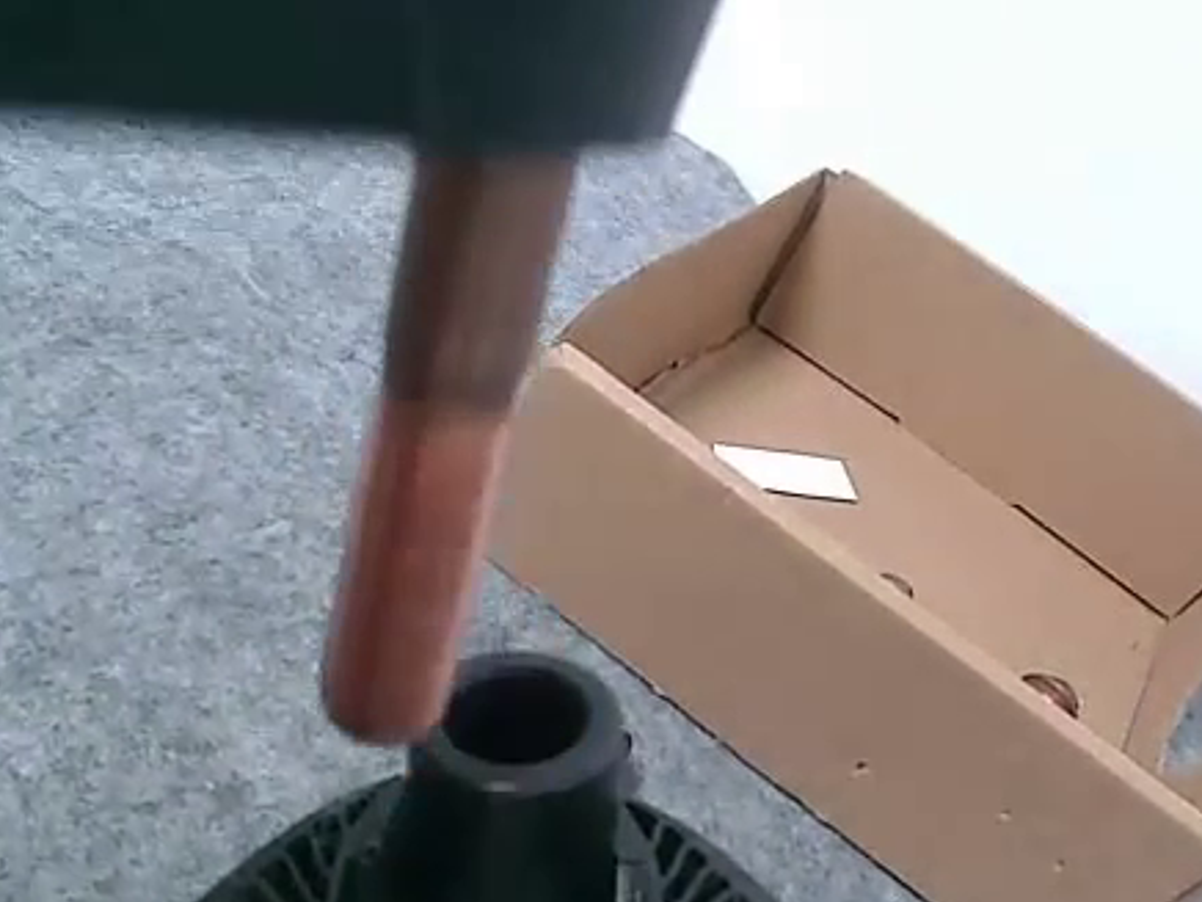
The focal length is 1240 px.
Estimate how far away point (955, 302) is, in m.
0.421
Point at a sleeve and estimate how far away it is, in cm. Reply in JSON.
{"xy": [511, 815], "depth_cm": 10.5}
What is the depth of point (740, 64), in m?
0.520
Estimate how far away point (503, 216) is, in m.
0.077
